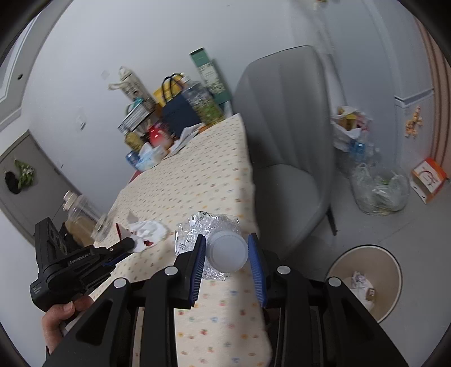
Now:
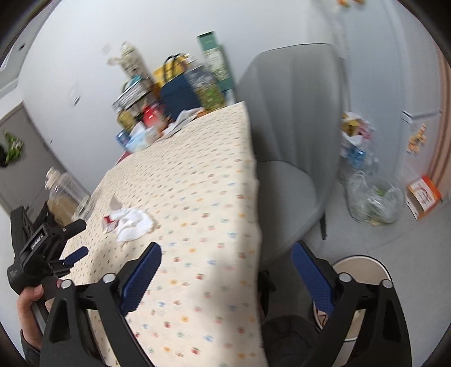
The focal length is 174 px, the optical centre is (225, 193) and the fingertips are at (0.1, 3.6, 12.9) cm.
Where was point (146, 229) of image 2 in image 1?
[161, 236]
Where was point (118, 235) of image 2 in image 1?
[137, 244]
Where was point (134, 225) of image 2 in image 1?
[151, 234]
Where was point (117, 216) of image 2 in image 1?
[134, 228]
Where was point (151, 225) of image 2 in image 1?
[165, 232]
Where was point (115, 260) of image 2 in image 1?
[136, 266]
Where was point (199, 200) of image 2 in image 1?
[204, 207]
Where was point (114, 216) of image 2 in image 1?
[132, 228]
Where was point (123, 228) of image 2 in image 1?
[141, 238]
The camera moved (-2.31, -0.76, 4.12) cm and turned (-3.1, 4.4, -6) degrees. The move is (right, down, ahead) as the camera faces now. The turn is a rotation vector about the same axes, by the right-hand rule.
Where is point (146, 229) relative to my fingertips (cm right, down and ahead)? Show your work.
In image 1: (161, 236)
Lens distortion: small
With the camera's turn undone = (161, 236) rotated by (3.1, -4.4, 6) degrees = (142, 220)
Shift in y = 220 - 229 = -9 px, too small to triangulate
Depth by eye ≈ 27.3 cm
Right of the camera ≈ -13.7 cm
Down from the camera ≈ 6.2 cm
Offset = (right, down, depth) - fingertips = (-13.7, 6.2, 27.3) - (0.1, 3.6, 12.9) = (-13.8, 2.6, 14.4) cm
If I closed now, would that point be between the fingertips? no
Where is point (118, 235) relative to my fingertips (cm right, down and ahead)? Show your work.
In image 1: (137, 244)
Lens distortion: too large to triangulate
Depth by eye ≈ 28.3 cm
Right of the camera ≈ -20.8 cm
Down from the camera ≈ 8.0 cm
Offset = (right, down, depth) - fingertips = (-20.8, 8.0, 28.3) - (0.1, 3.6, 12.9) = (-20.9, 4.4, 15.4) cm
If I closed now, would that point be between the fingertips? no
